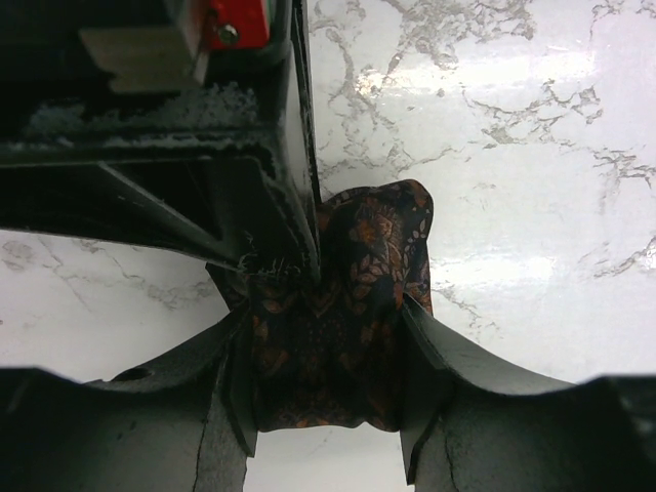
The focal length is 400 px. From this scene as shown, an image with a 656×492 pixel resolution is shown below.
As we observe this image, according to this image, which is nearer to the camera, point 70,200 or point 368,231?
point 70,200

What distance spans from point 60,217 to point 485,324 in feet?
0.482

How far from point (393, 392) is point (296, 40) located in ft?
0.303

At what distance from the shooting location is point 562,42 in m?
0.137

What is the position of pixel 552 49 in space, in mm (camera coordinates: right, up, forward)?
(76, 69, 138)

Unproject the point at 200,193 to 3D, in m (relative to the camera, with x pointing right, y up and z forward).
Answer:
(-0.024, 0.010, 0.072)

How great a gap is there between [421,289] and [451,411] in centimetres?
6.9

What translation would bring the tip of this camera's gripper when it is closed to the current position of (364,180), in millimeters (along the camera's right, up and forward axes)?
(13, 43, 0)

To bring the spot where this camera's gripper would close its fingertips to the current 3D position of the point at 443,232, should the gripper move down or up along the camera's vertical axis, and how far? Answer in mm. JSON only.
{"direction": "up", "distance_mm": 24}

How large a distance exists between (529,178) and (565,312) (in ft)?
0.186

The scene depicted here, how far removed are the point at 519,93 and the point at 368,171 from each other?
0.196 feet

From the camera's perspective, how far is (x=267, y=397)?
113mm

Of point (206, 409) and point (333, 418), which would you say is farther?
point (333, 418)

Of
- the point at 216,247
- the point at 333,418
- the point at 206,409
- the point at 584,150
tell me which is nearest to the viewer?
the point at 206,409

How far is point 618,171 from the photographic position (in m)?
0.147

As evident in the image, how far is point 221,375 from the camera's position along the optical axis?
79mm

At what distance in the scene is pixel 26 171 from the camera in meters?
0.069

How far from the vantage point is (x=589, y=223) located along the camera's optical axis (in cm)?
15.2

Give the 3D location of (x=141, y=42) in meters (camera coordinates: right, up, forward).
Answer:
(-0.018, 0.019, 0.036)

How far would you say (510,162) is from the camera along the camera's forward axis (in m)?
0.147

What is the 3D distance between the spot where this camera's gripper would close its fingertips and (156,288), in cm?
7.1

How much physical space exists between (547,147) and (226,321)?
0.127 m

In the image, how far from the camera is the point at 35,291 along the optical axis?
163 millimetres

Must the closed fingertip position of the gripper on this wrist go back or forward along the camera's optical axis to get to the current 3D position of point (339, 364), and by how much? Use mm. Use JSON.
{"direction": "back", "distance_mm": 39}

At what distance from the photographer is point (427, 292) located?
0.459 feet

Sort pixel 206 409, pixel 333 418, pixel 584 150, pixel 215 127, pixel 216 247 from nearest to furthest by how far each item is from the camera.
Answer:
pixel 215 127, pixel 206 409, pixel 216 247, pixel 333 418, pixel 584 150

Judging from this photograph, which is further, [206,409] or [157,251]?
[157,251]
